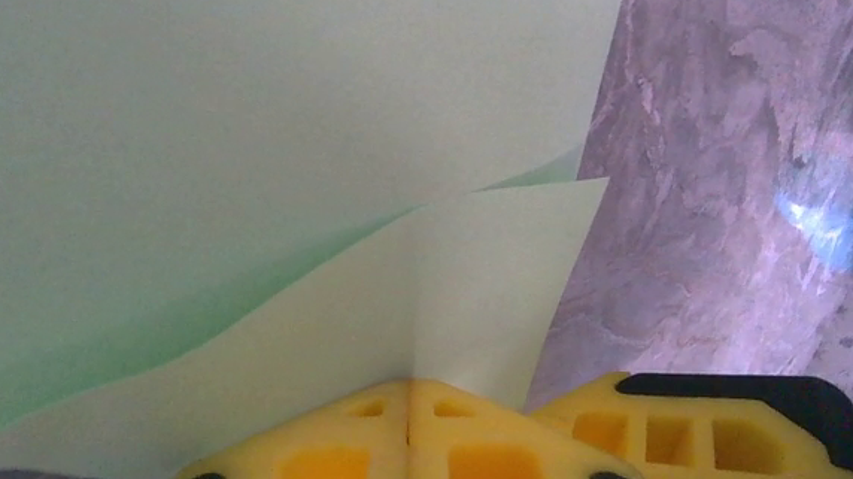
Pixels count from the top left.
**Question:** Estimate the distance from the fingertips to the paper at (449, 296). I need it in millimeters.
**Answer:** The paper at (449, 296) is 21 millimeters away.

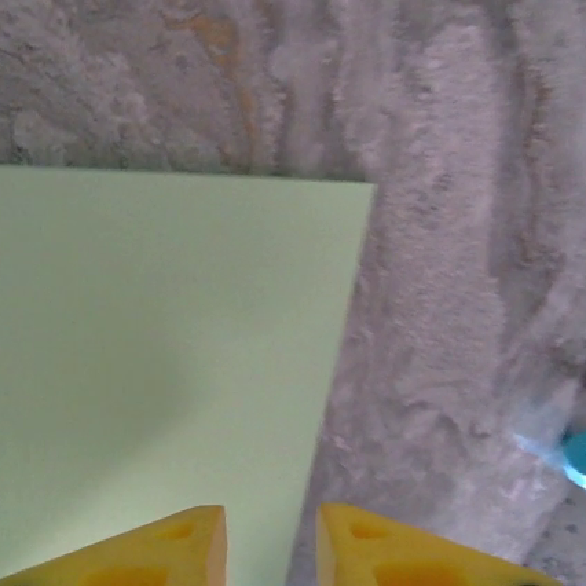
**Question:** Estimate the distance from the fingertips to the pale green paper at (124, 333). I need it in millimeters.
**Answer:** The pale green paper at (124, 333) is 44 millimeters away.

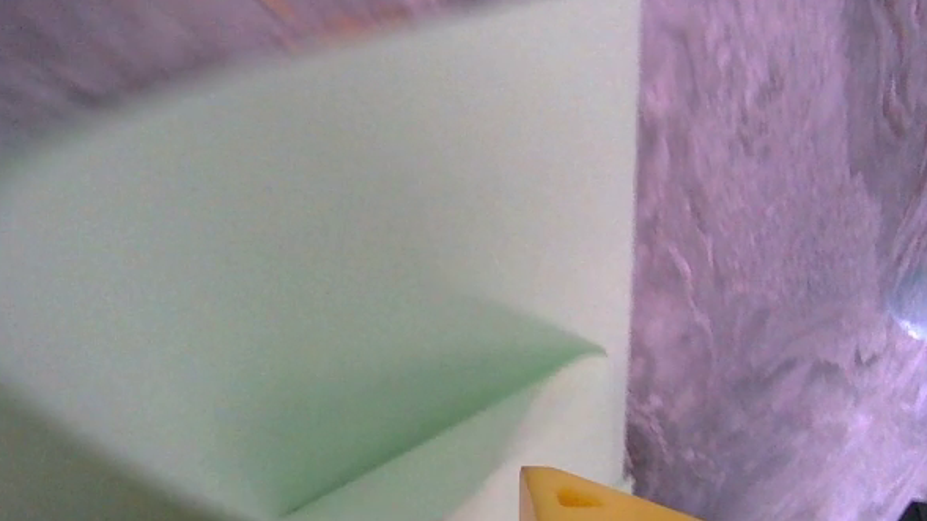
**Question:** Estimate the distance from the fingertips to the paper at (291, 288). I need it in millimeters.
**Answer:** The paper at (291, 288) is 47 millimeters away.

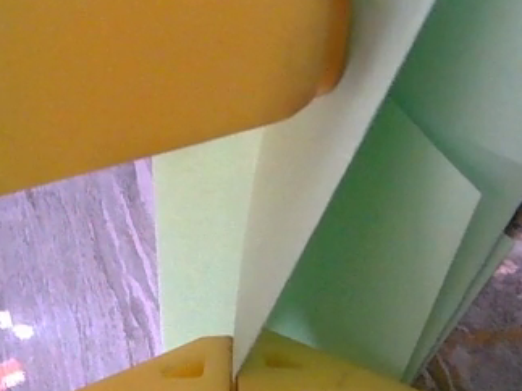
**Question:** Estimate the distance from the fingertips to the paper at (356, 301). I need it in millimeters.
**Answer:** The paper at (356, 301) is 22 millimeters away.

